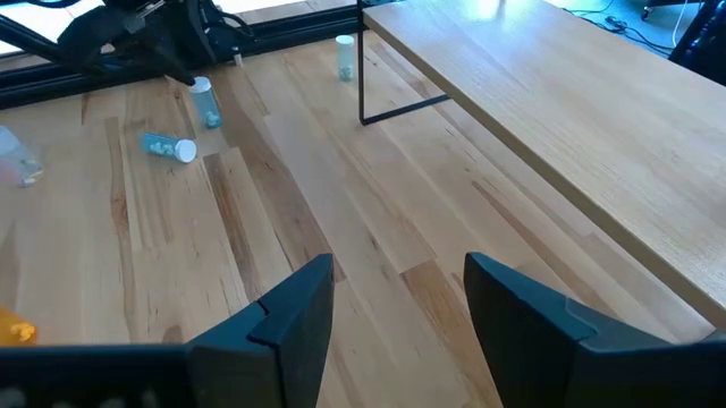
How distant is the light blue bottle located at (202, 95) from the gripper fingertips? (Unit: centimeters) 42.7 cm
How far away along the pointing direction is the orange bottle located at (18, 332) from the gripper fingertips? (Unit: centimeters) 13.9 cm
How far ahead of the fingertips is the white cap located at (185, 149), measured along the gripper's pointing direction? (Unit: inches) 13.1 in
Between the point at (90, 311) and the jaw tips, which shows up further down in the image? the point at (90, 311)
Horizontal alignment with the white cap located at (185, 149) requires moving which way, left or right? left
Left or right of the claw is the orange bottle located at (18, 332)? left
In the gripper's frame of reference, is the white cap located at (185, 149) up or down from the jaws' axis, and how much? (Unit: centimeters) down by 3.4 cm
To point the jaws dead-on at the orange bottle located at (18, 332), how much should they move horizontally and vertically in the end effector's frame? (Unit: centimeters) left by 29.1 cm, down by 14.1 cm
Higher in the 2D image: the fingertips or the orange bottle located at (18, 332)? the fingertips
